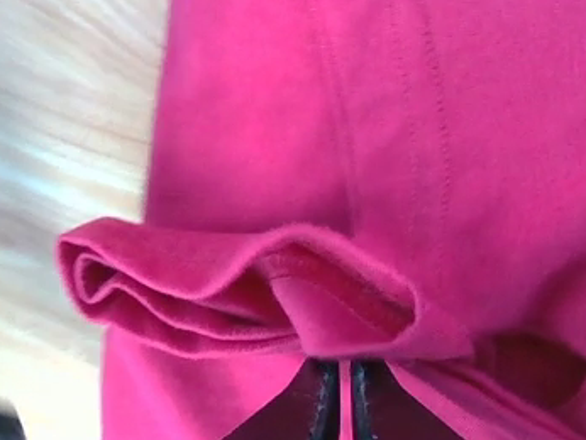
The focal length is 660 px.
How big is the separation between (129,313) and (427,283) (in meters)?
0.075

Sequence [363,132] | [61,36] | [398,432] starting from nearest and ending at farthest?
1. [398,432]
2. [363,132]
3. [61,36]

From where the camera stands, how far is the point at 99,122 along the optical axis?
193 mm

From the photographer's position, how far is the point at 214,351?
0.165 m

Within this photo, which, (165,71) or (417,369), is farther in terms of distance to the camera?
(165,71)

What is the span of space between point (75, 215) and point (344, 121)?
93 mm

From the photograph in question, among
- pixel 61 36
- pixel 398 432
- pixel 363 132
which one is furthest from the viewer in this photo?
pixel 61 36

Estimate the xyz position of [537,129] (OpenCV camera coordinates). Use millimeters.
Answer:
(52, -19, 138)

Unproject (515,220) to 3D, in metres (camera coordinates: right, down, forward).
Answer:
(0.049, 0.000, 0.142)

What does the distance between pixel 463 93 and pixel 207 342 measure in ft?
0.282

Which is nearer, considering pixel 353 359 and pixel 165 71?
pixel 353 359

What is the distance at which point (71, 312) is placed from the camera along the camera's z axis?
0.215 meters

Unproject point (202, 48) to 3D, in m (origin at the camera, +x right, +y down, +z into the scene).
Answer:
(-0.022, -0.043, 0.171)

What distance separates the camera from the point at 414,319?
0.453ft

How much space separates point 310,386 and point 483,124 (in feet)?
0.232

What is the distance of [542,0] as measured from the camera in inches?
5.22

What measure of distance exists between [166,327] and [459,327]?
2.86 inches

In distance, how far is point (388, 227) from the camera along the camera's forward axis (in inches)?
6.12

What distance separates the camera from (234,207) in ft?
0.574

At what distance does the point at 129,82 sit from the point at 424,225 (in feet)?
0.295

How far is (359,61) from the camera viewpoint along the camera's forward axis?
0.155 metres

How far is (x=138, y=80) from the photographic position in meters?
0.183

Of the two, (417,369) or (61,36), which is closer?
(417,369)
